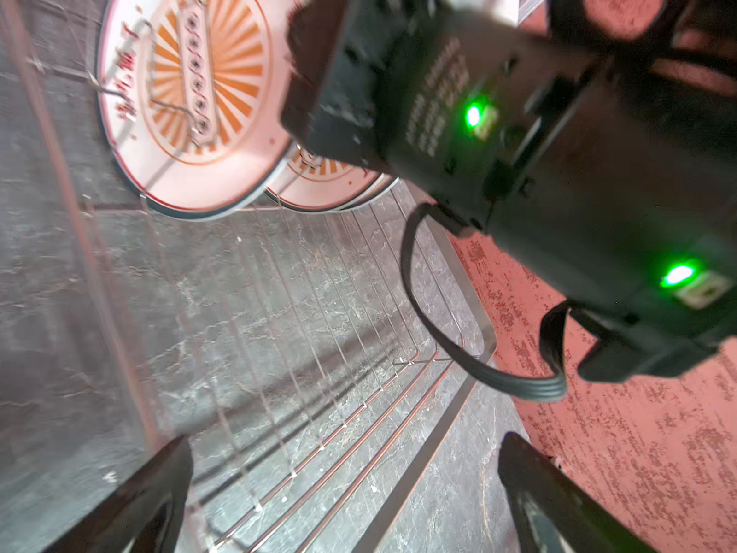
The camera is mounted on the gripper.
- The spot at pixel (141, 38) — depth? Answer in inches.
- 7.4 inches.
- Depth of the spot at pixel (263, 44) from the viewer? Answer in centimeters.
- 17.7 centimeters.
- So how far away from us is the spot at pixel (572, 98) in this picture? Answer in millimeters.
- 81 millimeters.
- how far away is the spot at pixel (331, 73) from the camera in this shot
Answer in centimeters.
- 9.6 centimeters.
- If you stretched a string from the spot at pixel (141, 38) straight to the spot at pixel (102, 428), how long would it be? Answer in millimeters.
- 226 millimeters.
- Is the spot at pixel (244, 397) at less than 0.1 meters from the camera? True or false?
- False.
